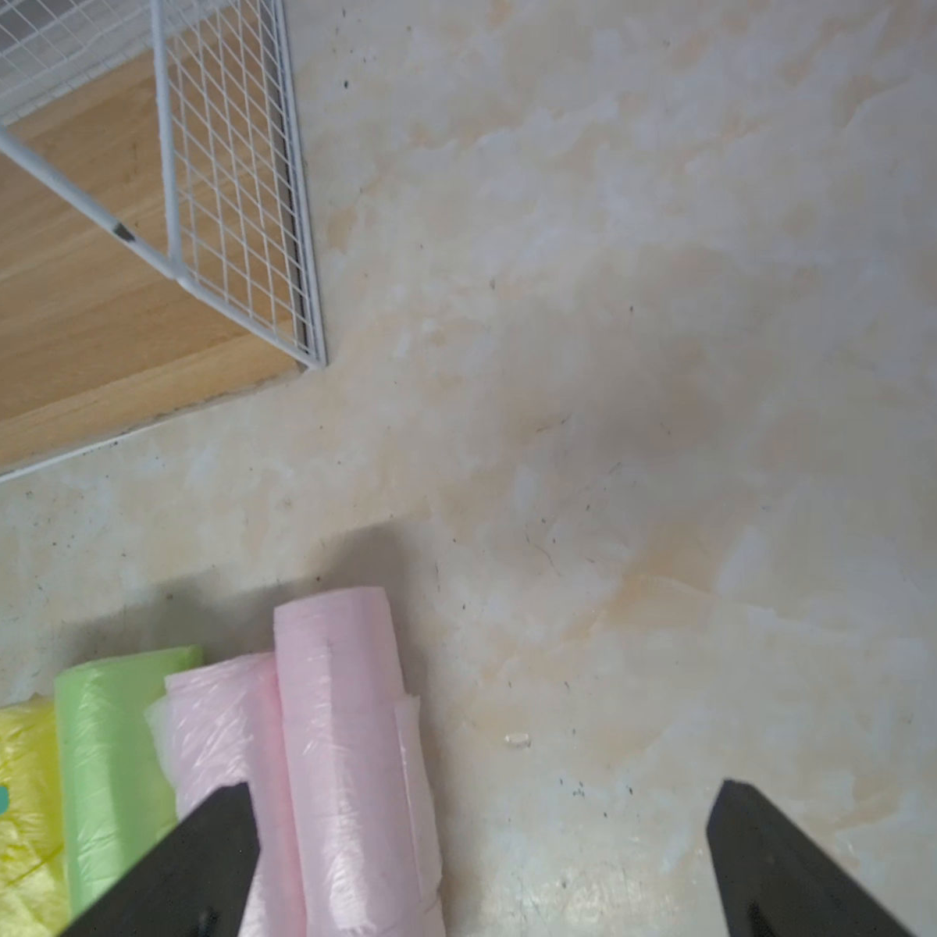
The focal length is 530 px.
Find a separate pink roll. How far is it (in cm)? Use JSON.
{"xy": [365, 808], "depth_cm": 17.6}
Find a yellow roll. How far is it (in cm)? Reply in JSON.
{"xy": [5, 739], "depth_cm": 20.7}
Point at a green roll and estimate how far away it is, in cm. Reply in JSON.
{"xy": [115, 789], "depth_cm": 19.3}
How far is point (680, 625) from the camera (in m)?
0.186
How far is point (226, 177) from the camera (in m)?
0.247
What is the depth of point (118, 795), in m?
0.193
